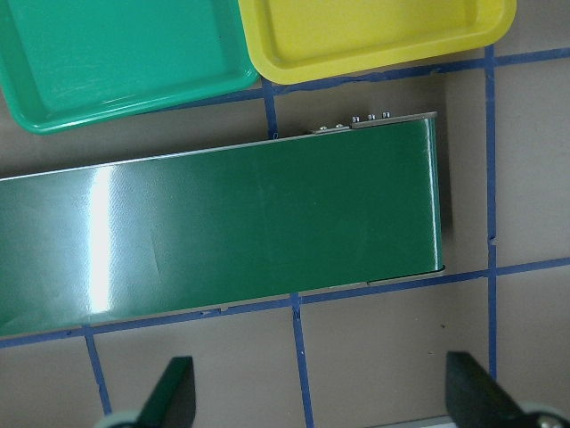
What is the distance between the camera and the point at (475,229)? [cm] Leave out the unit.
47.7
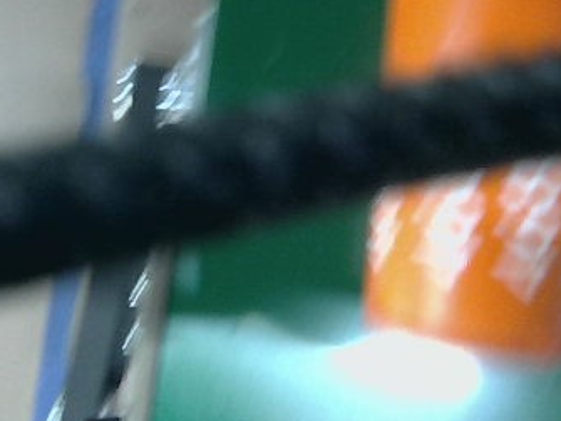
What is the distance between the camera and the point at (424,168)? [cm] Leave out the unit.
17.0
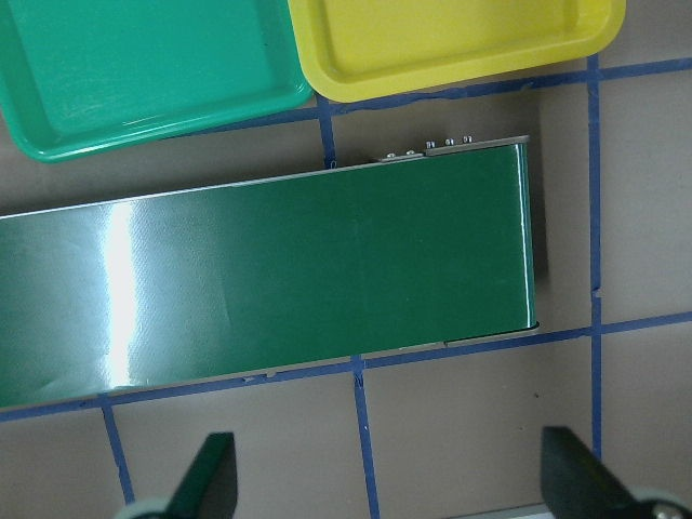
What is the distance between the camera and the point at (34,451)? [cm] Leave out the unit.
49.0
